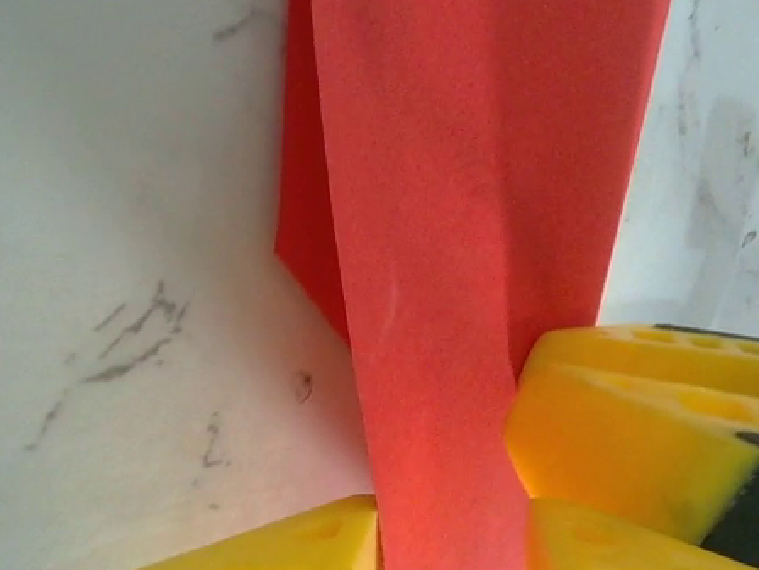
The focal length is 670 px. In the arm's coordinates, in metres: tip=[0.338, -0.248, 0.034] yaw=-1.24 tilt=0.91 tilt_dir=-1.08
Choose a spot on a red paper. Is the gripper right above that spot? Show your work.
Red paper: at (485, 51)
Where the gripper would land: (347, 471)
Offset right in the picture ≈ 0.033 m
Offset up in the picture ≈ 0.064 m
Picture right, in the arm's axes = (cos(yaw), sin(yaw)) = (cos(-1.24), sin(-1.24)) = (0.325, -0.946)
Picture up, in the arm's axes = (-sin(yaw), cos(yaw)) = (0.946, 0.325)
Move = offset right × picture right + offset up × picture up = 0.033 × (0.325, -0.946) + 0.064 × (0.946, 0.325) = (0.071, -0.010) m
New position = tip + move = (0.338, -0.248) + (0.071, -0.010) = (0.409, -0.258) m
Length of the move = √(0.071² + (-0.010)²) = 0.072 m
Lined up (within 0.02 m)? 0.072 ≥ 0.02, so no
